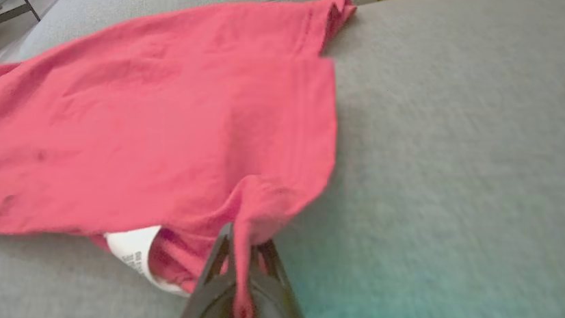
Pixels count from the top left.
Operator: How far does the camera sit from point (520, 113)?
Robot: Around 15.4cm.
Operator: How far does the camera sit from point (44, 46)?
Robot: Around 47.2cm.
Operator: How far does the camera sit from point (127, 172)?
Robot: Around 15.3cm.
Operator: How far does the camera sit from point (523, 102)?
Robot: Around 15.9cm.
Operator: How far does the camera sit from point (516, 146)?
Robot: Around 14.1cm.
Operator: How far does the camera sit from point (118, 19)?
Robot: Around 46.5cm.
